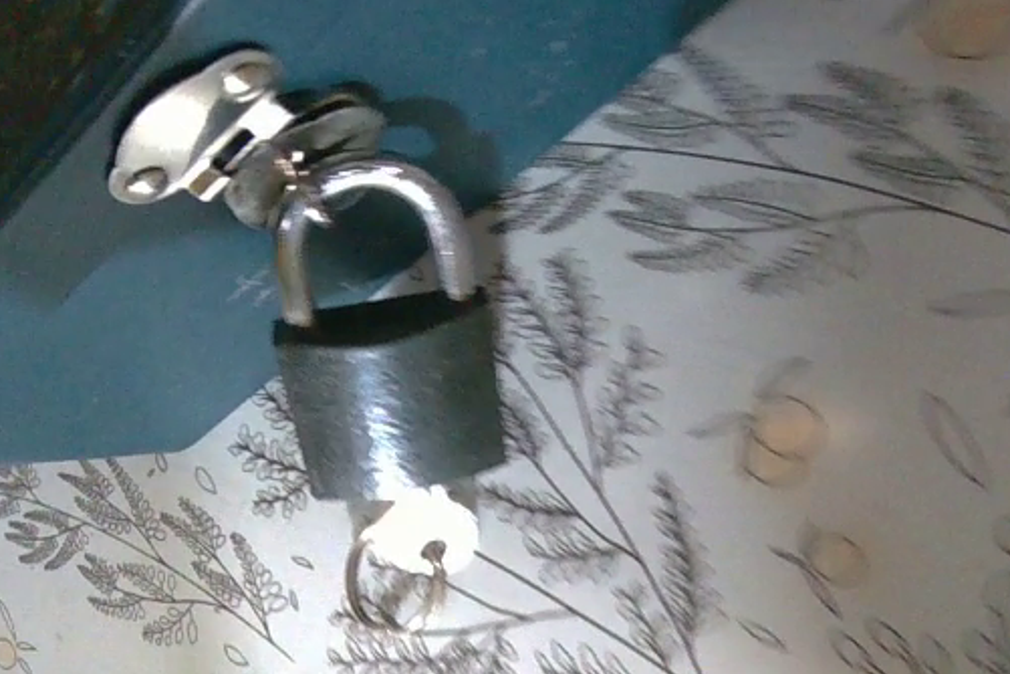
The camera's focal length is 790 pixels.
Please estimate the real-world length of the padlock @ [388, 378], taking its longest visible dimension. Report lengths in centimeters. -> 4.6cm
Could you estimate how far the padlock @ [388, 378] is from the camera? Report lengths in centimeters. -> 10.8cm
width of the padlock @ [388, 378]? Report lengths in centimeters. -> 3.1cm
